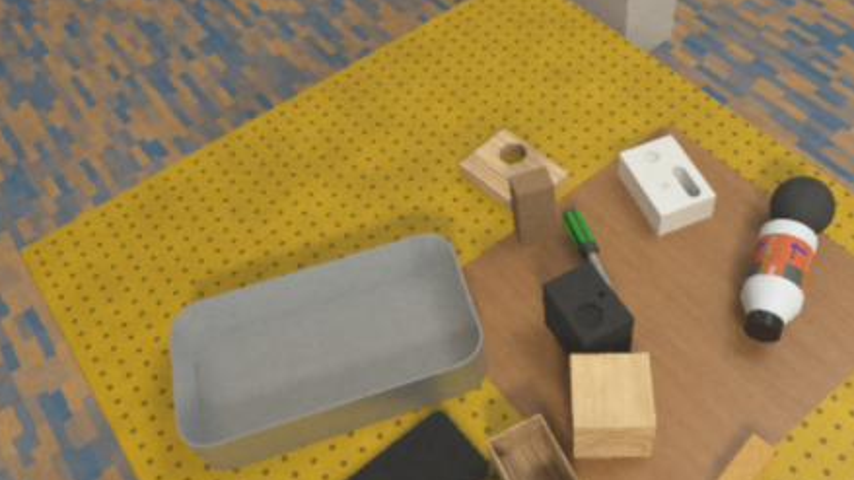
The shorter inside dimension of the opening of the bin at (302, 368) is 13.5 cm.
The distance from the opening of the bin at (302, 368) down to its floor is 4.8 cm.
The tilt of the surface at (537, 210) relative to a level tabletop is 90°.
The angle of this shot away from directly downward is 37°.
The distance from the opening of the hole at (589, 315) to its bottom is 0.6 cm.
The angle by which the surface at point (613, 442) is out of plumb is 0°.
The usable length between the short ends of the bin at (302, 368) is 24.6 cm.
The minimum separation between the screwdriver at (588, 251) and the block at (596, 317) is 1.1 cm.
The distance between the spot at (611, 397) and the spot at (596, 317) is 7.1 cm.
